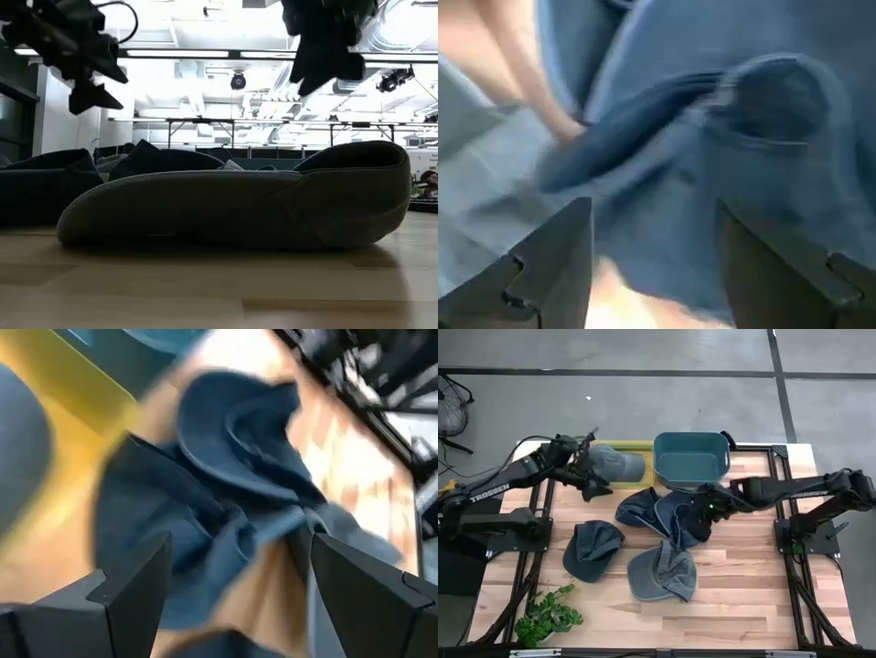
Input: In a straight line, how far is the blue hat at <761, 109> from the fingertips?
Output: 16.6 cm away.
